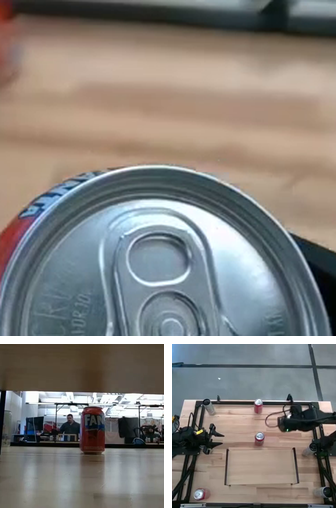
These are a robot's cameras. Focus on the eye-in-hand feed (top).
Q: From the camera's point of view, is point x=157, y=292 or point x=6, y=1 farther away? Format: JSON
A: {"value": "point x=6, y=1"}
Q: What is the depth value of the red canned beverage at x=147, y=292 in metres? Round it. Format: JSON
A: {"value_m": 0.07}
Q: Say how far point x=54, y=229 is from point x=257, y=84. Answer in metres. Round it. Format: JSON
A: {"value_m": 0.40}
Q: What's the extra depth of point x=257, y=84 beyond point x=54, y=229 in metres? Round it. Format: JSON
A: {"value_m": 0.37}
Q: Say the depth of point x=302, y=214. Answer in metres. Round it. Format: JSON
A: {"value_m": 0.40}
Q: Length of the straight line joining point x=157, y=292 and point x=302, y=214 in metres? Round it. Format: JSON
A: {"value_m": 0.36}
